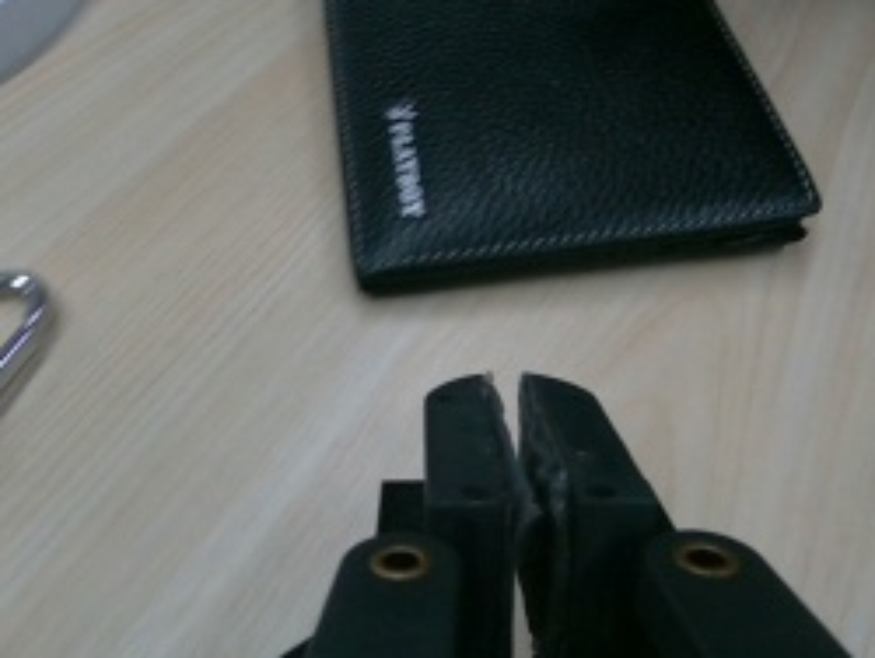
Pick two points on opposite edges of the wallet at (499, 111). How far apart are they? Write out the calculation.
Physical size ~ 9.9 cm
Opposite edges: (341, 129), (758, 83)
Size in the image = sqrt((758 - 341)**2 + (129 - 83)**2) = 420 px
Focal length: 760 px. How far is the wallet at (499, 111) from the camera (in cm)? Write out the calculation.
Distance = focal length * physical size / size in the image = 760 * 9.9 / 420 = 17.9 cm
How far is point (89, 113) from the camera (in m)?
0.190
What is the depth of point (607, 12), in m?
0.195
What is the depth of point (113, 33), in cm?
20.9
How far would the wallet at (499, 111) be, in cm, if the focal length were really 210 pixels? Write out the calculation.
Distance = focal length * physical size / size in the image = 210 * 9.9 / 420 = 5.0 cm
